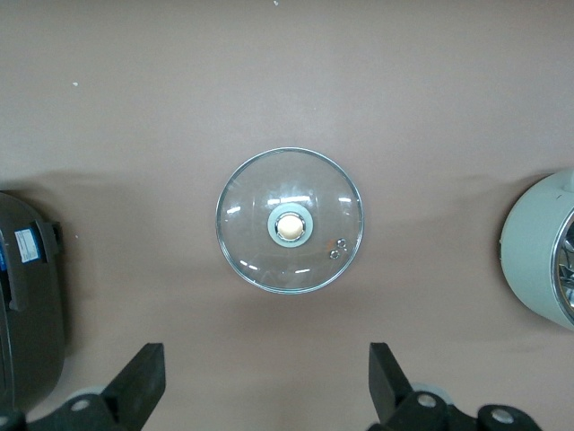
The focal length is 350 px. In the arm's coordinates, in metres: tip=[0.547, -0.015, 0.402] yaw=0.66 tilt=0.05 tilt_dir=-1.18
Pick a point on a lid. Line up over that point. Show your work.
Lid: pixel (290, 226)
Where the gripper would land: (286, 229)
Gap right in the image ≈ 0.005 m
Gap up in the image ≈ 0.004 m
Image right, in the arm's axes = (cos(yaw), sin(yaw)) = (cos(0.66), sin(0.66)) = (0.790, 0.613)
Image up, in the arm's axes = (-sin(yaw), cos(yaw)) = (-0.613, 0.790)
Move = gap right · image right + gap up · image up = 0.005 · (0.790, 0.613) + 0.004 · (-0.613, 0.790) = (0.001, 0.006) m
Target = tip + move = (0.547, -0.015) + (0.001, 0.006) = (0.548, -0.009) m
Length of the move = √(0.001² + 0.006²) = 0.006 m
Already lined up (within 0.02 m)? 0.006 < 0.02, so yes
